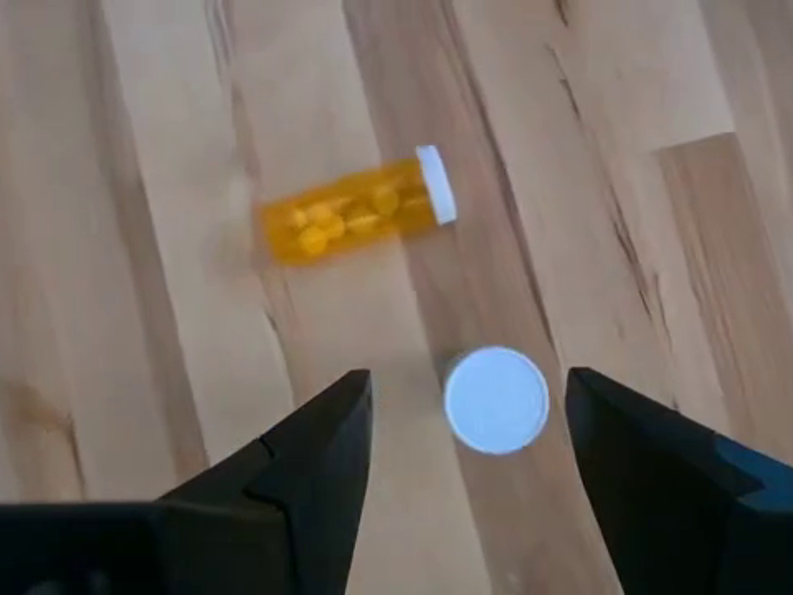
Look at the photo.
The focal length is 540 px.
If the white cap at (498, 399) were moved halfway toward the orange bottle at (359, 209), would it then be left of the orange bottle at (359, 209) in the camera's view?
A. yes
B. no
B
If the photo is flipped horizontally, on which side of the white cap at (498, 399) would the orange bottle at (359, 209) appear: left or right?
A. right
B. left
A
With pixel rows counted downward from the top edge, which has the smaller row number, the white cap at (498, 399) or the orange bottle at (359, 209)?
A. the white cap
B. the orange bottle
B
